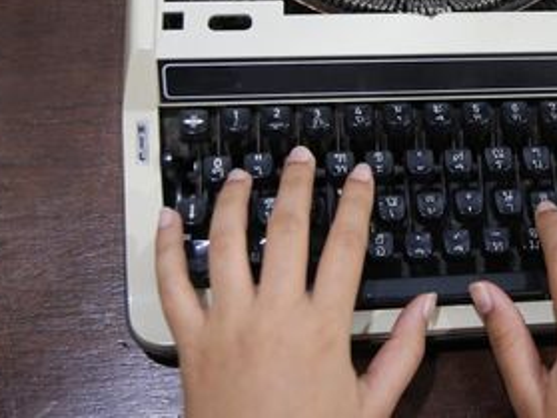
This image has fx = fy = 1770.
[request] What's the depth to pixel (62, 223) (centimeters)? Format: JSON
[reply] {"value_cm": 89.8}
